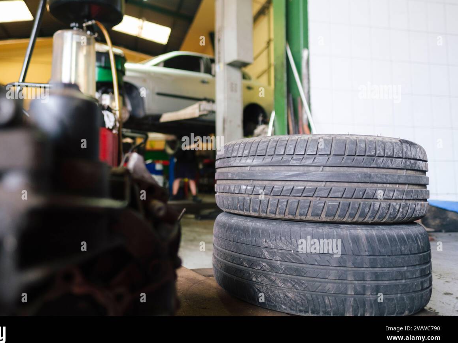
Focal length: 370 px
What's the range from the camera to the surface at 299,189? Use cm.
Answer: The estimated depth of the surface at 299,189 from the camera is 103.3 centimeters.
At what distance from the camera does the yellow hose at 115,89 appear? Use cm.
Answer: From where the picture was taken, the yellow hose at 115,89 is about 110.1 centimeters away.
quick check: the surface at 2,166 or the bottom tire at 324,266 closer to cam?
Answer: In this photo, of the surface at 2,166 and the bottom tire at 324,266, the one closer to the camera is the surface at 2,166.
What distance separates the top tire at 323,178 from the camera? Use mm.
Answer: The estimated depth of the top tire at 323,178 from the camera is 1018 millimeters.
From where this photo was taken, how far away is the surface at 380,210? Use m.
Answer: The estimated depth of the surface at 380,210 from the camera is 1.020 meters.
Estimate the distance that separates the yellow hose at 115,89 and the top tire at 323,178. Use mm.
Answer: As the crow flies, the yellow hose at 115,89 to the top tire at 323,178 is 662 millimeters.
